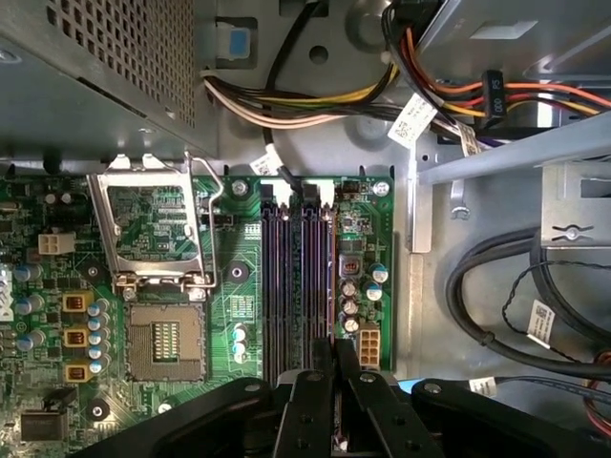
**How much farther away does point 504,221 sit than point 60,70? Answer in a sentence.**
Point 504,221 sits 5.4 inches further back.

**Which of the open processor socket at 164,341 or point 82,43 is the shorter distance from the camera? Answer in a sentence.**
Point 82,43 is in front.

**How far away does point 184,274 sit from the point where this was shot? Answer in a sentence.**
It's about 7.4 inches away.

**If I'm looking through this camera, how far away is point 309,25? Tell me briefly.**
7.7 inches from the camera.

